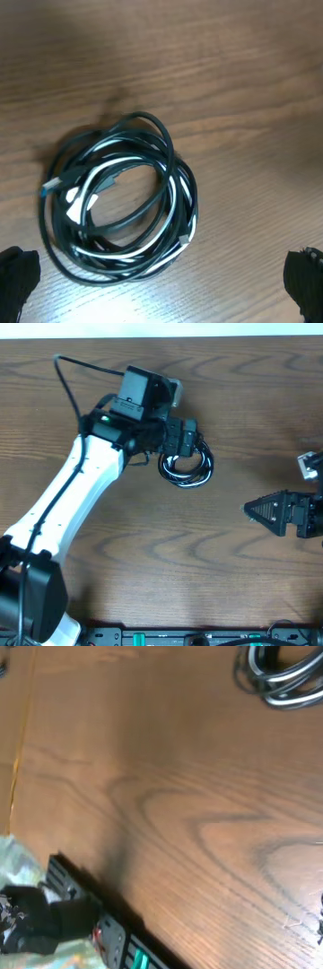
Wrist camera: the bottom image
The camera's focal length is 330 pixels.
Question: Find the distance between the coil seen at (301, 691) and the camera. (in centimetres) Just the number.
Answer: 29.2

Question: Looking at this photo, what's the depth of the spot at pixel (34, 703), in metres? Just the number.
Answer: 0.851

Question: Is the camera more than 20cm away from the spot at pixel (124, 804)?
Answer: Yes.

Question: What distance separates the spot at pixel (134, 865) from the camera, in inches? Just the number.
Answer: 18.9

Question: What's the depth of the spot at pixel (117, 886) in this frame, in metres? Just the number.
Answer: 0.510

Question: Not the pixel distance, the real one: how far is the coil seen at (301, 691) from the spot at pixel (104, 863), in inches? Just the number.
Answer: 15.2

